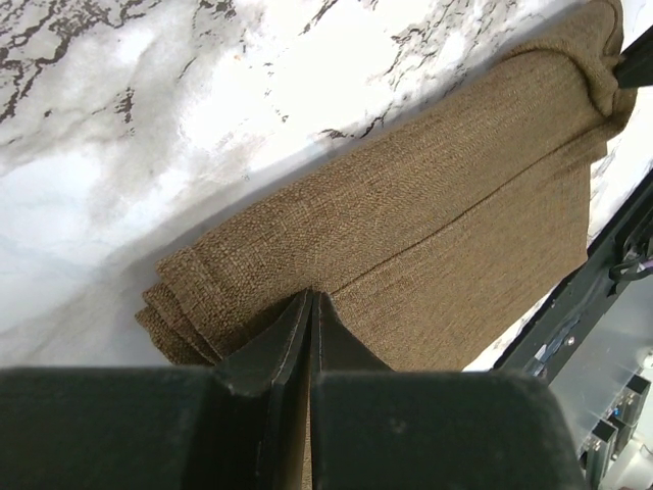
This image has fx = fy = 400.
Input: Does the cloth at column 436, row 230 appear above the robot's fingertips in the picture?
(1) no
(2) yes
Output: 2
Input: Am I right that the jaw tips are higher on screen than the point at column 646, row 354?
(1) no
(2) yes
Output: 2
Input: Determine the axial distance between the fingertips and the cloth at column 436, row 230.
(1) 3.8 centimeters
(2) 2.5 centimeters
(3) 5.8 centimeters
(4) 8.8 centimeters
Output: 1
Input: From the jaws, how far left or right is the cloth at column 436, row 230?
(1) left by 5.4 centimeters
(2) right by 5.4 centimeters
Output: 2
